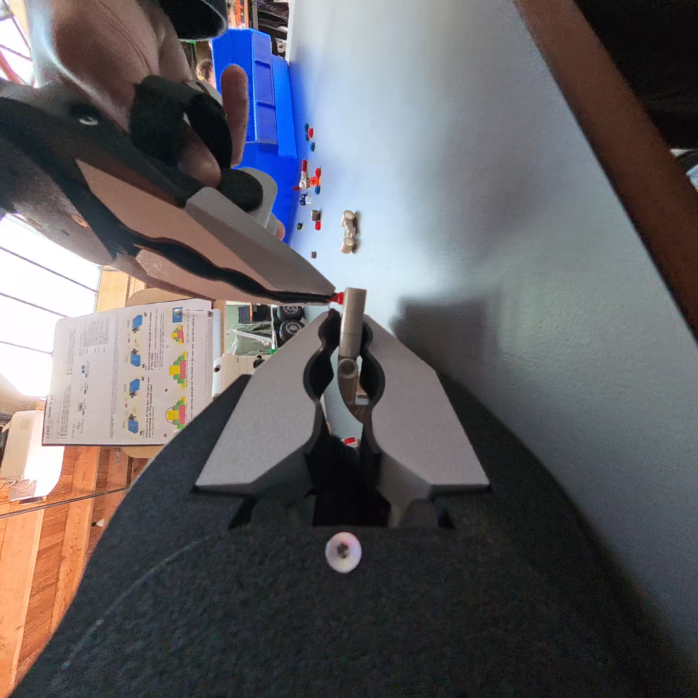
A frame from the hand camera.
**Question:** At what distance from the camera does point (153, 632) appear in cm? Round it.
**Answer:** 4 centimeters.

**Question:** depth check: the wooden floor at (56, 529) beyond the blue plastic bin at (264, 124)?
**Answer:** Yes.

**Question:** Can you measure the printed sheet at (128, 374) to the blue plastic bin at (264, 124) in cm? Round it.
**Answer:** 54 centimeters.

**Question:** What's the distance from my viewpoint to the printed sheet at (128, 374) in cm? Round it.
**Answer:** 60 centimeters.

